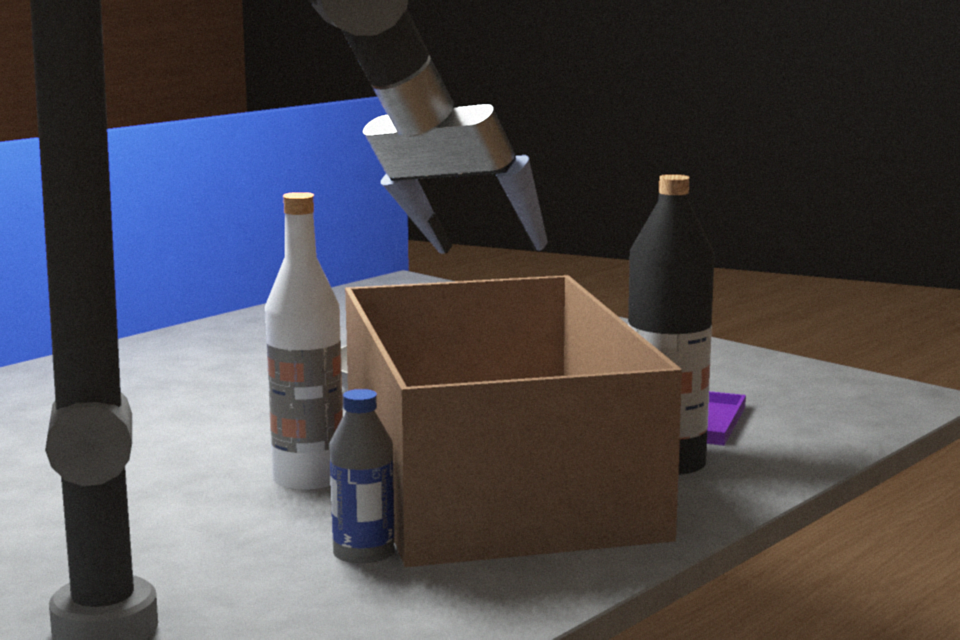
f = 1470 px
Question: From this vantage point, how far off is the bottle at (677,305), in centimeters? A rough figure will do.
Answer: about 151 centimetres

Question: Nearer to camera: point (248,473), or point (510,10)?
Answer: point (248,473)

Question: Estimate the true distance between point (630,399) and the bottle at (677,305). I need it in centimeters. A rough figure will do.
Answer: about 20 centimetres

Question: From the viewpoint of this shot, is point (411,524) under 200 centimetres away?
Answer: yep

